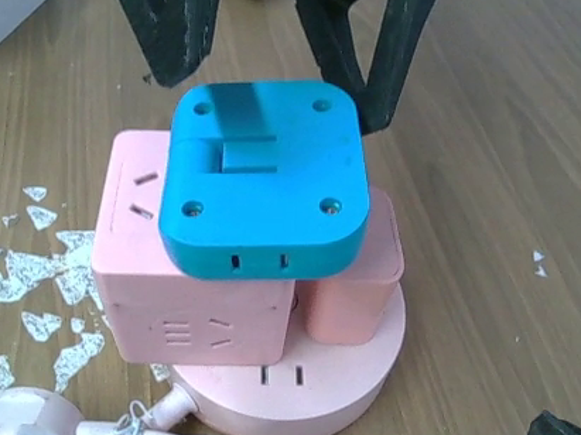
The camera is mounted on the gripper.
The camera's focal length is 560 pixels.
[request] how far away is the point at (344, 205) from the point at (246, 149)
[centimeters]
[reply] Best guess: 3.3 cm.
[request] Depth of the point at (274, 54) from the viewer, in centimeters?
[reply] It's roughly 37.4 cm from the lens.
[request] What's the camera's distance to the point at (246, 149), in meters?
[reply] About 0.157 m from the camera.
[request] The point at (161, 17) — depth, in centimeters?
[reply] 13.7 cm.
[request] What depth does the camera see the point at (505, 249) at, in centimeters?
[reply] It's about 28.4 cm away.
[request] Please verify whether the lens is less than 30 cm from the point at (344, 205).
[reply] yes
